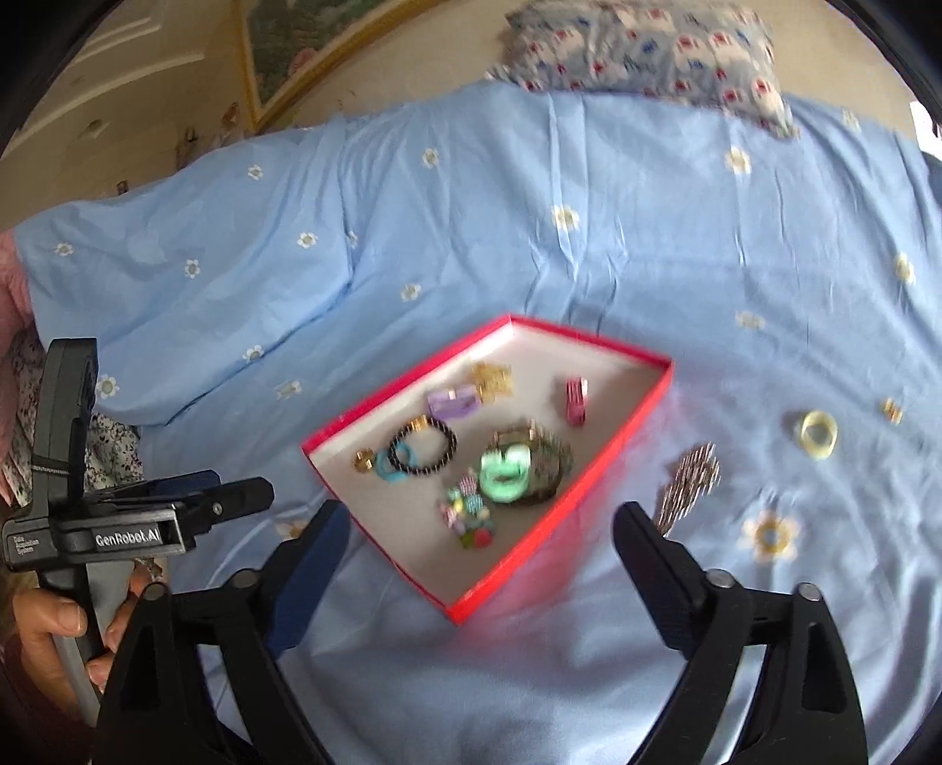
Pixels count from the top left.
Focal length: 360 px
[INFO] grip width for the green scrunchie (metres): 0.03
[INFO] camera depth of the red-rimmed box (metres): 0.33
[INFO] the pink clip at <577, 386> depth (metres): 0.33
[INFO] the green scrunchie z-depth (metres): 0.24
